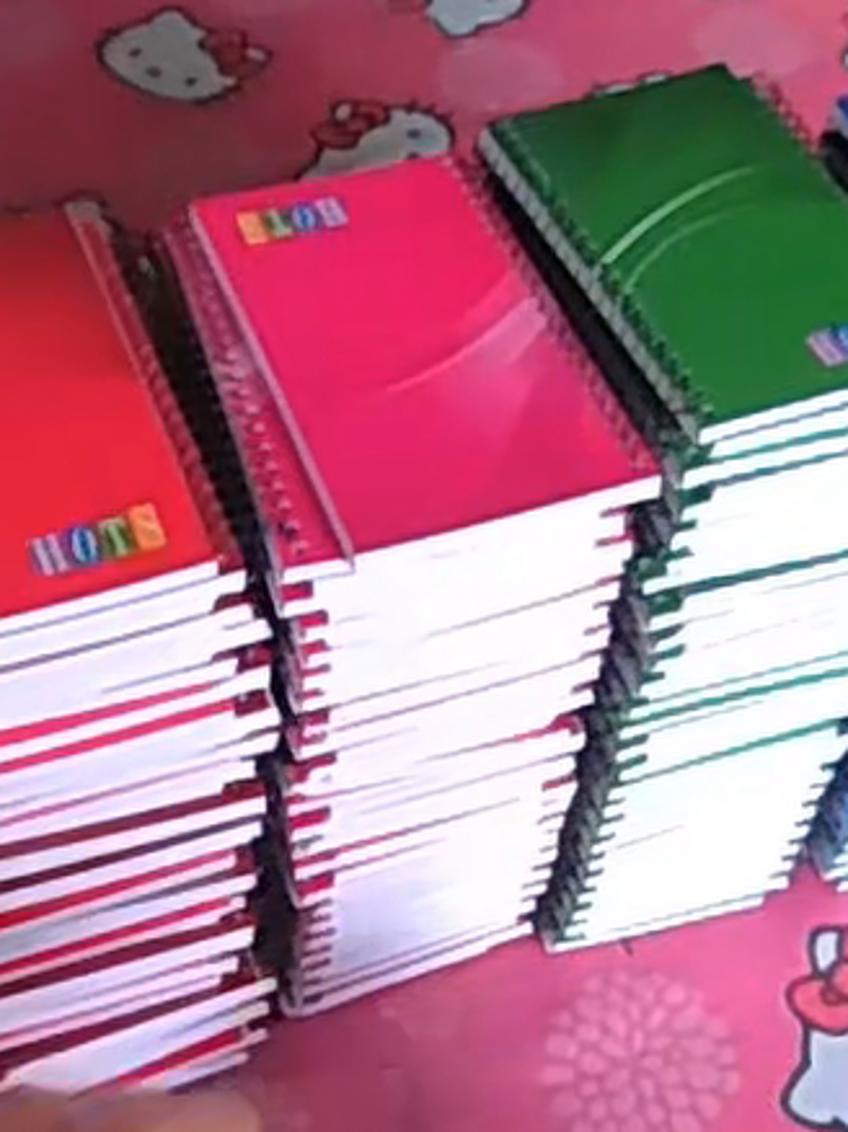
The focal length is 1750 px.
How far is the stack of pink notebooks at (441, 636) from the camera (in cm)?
54.6
